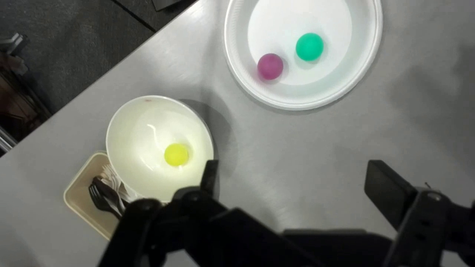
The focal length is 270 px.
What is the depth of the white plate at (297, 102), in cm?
39.0
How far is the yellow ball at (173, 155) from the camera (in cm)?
44.3
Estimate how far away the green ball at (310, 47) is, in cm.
40.0
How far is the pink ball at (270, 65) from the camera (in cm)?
39.0
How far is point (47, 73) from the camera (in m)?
1.360
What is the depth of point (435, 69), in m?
0.401
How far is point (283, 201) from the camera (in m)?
0.500
